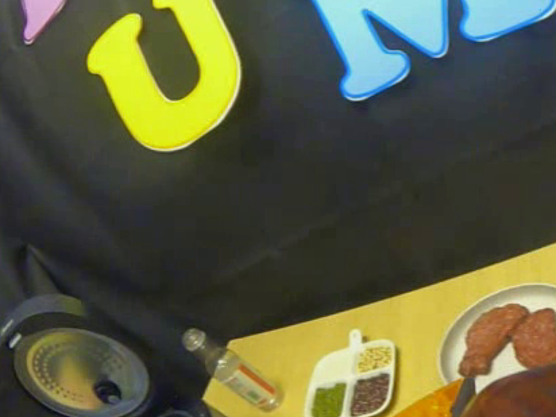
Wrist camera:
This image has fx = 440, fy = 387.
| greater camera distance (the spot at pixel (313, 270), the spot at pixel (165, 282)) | spot at pixel (165, 282) |
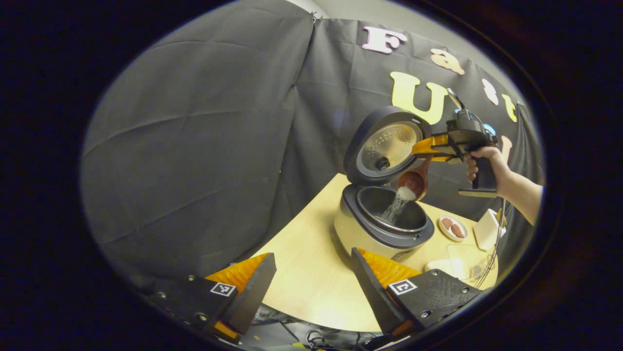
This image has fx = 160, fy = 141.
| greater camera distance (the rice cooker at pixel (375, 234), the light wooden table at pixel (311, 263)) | light wooden table |
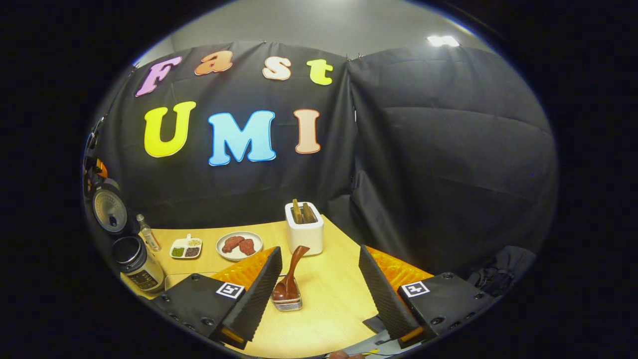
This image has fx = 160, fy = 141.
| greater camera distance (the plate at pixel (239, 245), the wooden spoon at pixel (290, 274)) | plate |
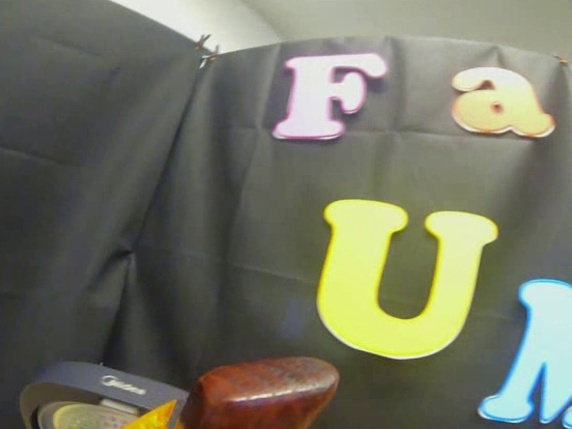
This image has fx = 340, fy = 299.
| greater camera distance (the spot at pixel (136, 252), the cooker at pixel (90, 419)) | spot at pixel (136, 252) |
